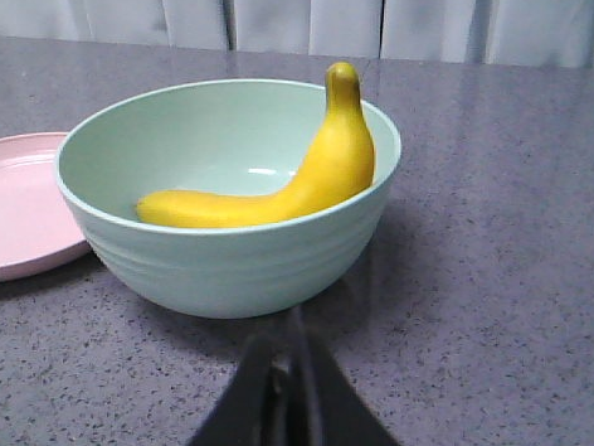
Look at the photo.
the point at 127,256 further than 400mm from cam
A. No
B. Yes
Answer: A. No
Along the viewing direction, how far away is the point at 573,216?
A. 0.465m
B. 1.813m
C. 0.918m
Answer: A. 0.465m
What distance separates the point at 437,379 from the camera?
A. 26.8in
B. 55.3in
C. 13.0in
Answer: C. 13.0in
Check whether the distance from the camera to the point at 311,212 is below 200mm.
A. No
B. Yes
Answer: A. No
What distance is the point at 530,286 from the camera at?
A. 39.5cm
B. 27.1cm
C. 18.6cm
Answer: A. 39.5cm
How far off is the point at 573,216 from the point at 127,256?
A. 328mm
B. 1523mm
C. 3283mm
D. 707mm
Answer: A. 328mm
